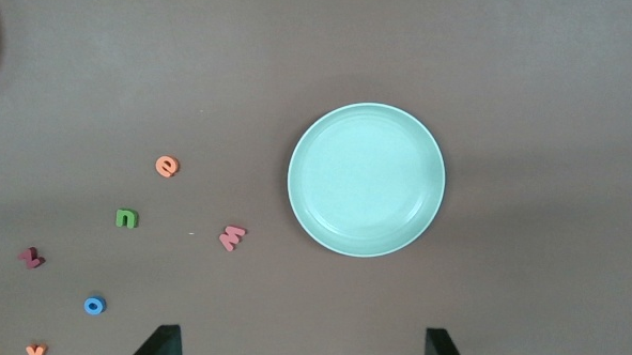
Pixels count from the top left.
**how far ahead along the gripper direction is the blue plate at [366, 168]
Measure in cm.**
38.1

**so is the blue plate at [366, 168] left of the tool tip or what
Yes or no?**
No.

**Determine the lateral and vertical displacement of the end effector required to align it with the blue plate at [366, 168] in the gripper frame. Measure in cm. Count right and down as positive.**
5.6, -4.0

